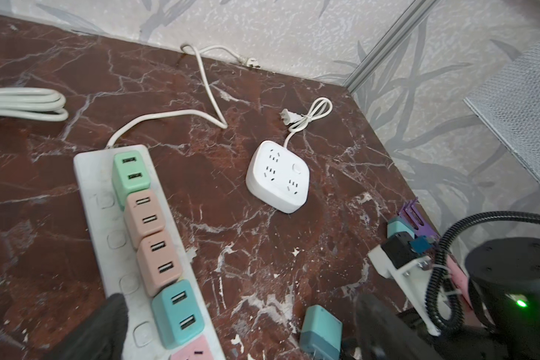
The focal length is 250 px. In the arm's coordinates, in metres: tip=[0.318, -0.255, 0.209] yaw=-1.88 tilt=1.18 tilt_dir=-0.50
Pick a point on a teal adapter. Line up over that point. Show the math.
Teal adapter: at (174, 306)
Where the gripper would land: (156, 350)
Gap right in the image ≈ 0.001 m
Gap up in the image ≈ 0.023 m
Image right, in the arm's axes = (cos(yaw), sin(yaw)) = (cos(-1.88), sin(-1.88)) = (-0.304, -0.953)
Image up, in the arm's axes = (-sin(yaw), cos(yaw)) = (0.953, -0.304)
Move = gap right * image right + gap up * image up = 0.001 * (-0.304, -0.953) + 0.023 * (0.953, -0.304) = (0.022, -0.008) m
New position = tip + move = (0.318, -0.255) + (0.022, -0.008) = (0.340, -0.263) m
Length of the move = sqrt(0.022^2 + (-0.008)^2) = 0.023 m
Lined up before moving (within 0.02 m)? 0.023 >= 0.02, so no
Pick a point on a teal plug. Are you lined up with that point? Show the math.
Teal plug: at (320, 337)
Where the gripper would land: (156, 350)
Gap right in the image ≈ 0.180 m
Gap up in the image ≈ 0.015 m
Image right, in the arm's axes = (cos(yaw), sin(yaw)) = (cos(-1.88), sin(-1.88)) = (-0.304, -0.953)
Image up, in the arm's axes = (-sin(yaw), cos(yaw)) = (0.953, -0.304)
Move = gap right * image right + gap up * image up = 0.180 * (-0.304, -0.953) + 0.015 * (0.953, -0.304) = (-0.040, -0.176) m
New position = tip + move = (0.318, -0.255) + (-0.040, -0.176) = (0.278, -0.431) m
Length of the move = sqrt((-0.040)^2 + (-0.176)^2) = 0.180 m
Lined up (within 0.02 m)? 0.180 >= 0.02, so no
